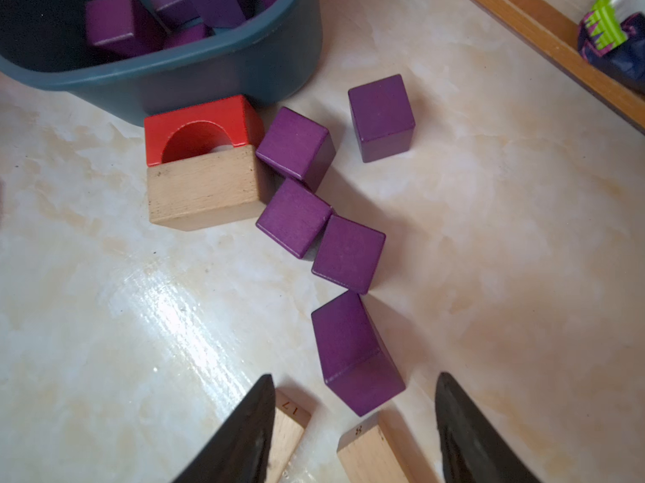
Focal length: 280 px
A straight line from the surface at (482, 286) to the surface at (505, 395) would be 2.1 in long.
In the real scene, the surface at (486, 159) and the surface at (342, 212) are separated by 3.6 in, point to point.
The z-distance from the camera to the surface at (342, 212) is 6.6 in.
